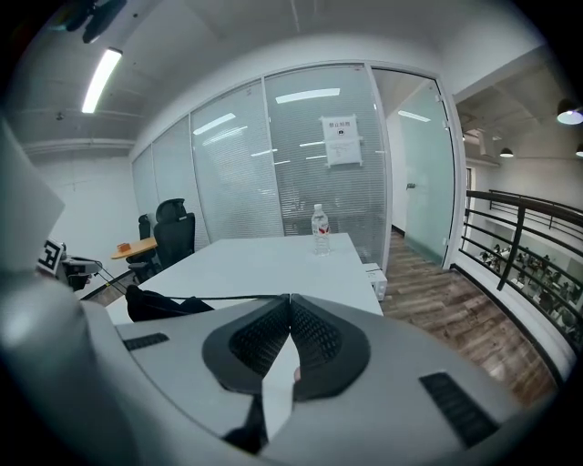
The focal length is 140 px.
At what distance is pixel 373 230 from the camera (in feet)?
4.105

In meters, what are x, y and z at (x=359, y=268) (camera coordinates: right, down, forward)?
(0.242, 0.148, 0.460)

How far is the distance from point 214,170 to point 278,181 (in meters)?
0.813

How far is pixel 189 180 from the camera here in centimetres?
152.2

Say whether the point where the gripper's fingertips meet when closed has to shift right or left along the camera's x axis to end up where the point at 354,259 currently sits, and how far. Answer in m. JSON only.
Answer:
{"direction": "right", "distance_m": 0.261}

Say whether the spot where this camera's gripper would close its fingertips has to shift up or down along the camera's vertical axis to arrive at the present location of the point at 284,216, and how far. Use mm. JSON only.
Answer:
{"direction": "up", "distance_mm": 177}

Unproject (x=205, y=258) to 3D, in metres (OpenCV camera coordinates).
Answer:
(-0.513, 0.176, 0.723)

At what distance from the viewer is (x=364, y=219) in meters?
1.244

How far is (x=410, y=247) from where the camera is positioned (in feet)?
5.858

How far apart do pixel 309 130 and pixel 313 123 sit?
3.31 inches

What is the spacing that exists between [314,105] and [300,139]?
0.380 metres

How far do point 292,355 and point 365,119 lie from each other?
161.2cm

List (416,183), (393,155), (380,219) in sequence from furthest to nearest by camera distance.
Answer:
(393,155)
(416,183)
(380,219)

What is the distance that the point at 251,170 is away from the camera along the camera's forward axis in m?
1.340

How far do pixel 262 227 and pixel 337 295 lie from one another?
1.241 meters

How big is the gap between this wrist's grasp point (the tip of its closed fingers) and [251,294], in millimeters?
358

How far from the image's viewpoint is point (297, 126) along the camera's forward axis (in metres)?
1.127

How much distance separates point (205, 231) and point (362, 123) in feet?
7.187

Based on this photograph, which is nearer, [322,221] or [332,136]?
[322,221]

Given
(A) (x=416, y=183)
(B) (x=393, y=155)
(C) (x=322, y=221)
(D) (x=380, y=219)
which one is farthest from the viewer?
(B) (x=393, y=155)

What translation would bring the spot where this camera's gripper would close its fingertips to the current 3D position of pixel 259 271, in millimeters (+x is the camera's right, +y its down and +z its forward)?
(-128, 124, 430)

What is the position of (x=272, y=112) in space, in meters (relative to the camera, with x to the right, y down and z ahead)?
(-0.196, -1.154, 1.126)

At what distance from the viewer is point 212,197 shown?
1.526 m

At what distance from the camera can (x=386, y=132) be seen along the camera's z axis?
0.967m

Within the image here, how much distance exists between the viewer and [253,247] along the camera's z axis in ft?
2.681

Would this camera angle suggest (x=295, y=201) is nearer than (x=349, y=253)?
No

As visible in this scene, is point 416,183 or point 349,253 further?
point 416,183
